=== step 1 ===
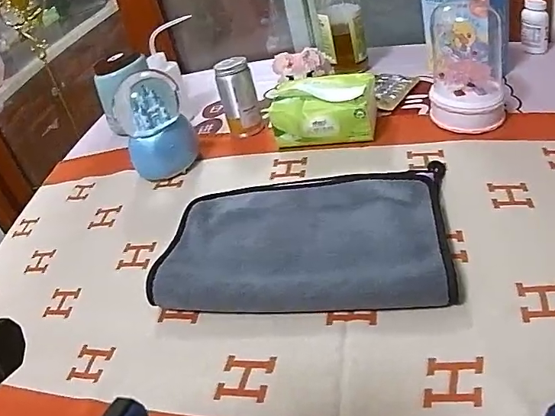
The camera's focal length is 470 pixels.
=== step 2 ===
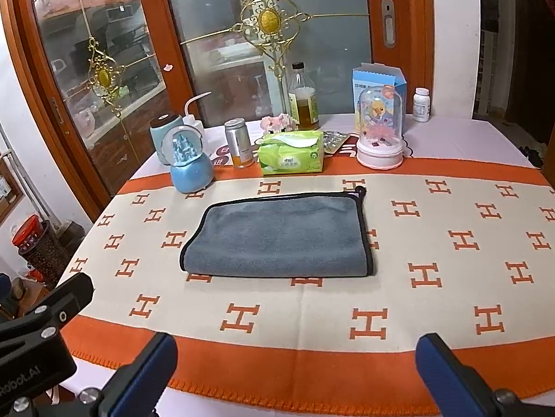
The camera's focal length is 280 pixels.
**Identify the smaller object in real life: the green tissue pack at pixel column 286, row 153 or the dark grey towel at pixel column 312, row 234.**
the green tissue pack

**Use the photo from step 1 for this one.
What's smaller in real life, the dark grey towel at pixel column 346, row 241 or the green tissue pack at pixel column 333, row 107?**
the green tissue pack

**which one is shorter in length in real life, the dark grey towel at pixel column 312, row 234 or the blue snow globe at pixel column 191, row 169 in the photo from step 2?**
the blue snow globe

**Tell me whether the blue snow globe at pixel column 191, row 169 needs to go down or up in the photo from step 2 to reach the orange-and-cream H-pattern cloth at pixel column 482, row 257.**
down

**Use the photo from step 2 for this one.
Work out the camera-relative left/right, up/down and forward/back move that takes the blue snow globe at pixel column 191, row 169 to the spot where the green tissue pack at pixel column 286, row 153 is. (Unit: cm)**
right by 21.1 centimetres, up by 2.6 centimetres, back by 0.8 centimetres

